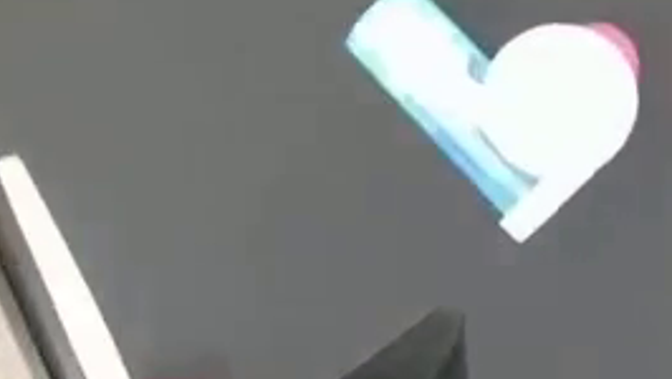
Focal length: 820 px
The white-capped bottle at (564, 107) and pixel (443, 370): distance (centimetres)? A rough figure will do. Roughly 7 cm
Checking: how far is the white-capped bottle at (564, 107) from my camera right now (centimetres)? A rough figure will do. Roughly 14 cm
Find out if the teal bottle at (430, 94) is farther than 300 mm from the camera No
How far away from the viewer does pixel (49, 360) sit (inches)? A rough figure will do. Roughly 11 in
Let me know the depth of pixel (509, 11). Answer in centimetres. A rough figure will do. Roughly 20 cm
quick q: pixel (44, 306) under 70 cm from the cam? Yes
